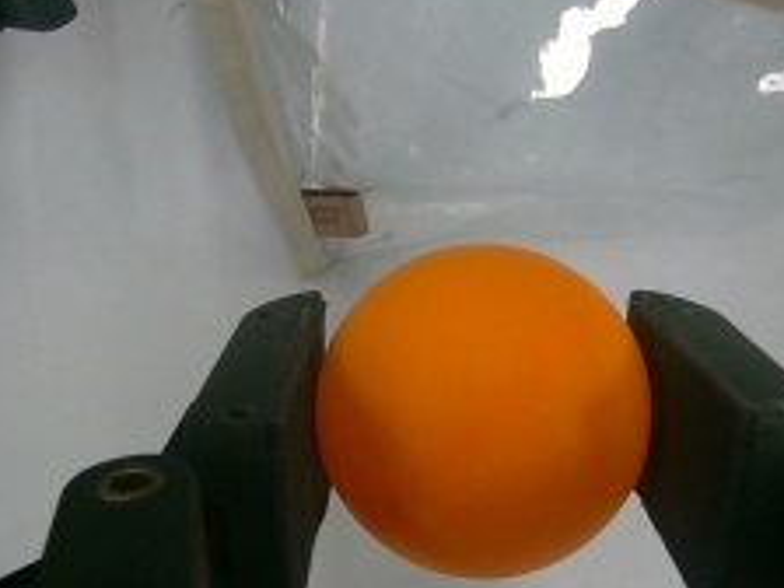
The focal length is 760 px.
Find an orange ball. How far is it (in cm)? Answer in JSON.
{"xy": [481, 393], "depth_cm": 8.7}
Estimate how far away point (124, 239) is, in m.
0.29
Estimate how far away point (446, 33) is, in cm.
28.3
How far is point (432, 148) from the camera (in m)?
0.28
